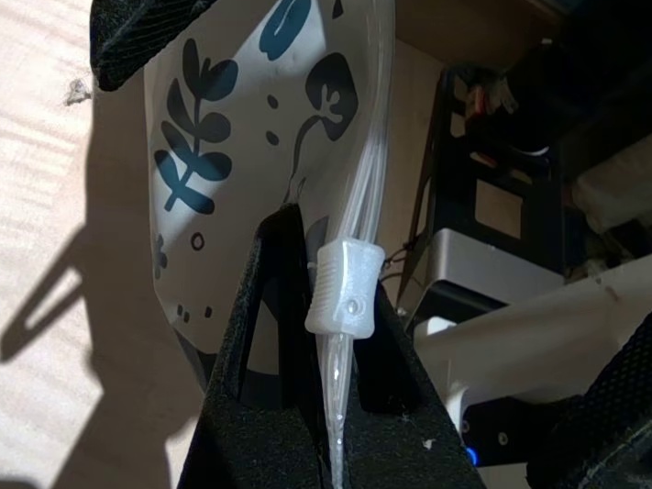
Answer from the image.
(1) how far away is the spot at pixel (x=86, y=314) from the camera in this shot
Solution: approximately 22.6 centimetres
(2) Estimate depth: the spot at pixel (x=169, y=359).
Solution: approximately 23.6 centimetres
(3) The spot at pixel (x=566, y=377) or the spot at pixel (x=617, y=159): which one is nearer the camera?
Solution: the spot at pixel (x=566, y=377)
